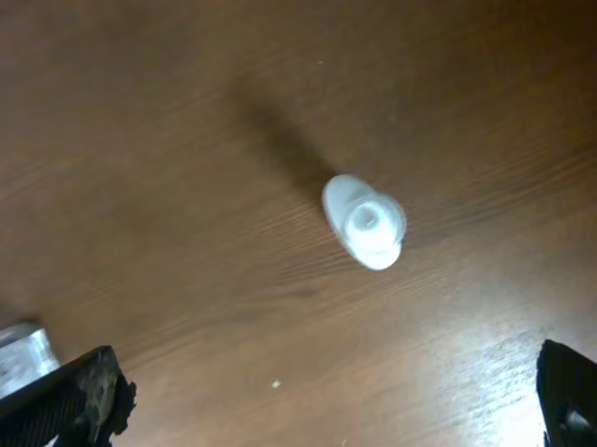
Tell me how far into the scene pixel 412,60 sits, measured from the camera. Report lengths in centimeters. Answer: About 32.0 cm
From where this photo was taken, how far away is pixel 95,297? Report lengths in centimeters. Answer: About 34.7 cm
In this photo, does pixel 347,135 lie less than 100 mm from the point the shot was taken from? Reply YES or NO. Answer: NO
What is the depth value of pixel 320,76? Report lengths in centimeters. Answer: About 32.4 cm
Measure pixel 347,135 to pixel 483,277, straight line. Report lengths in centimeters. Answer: About 16.2 cm
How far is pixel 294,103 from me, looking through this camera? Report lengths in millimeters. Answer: About 327 mm
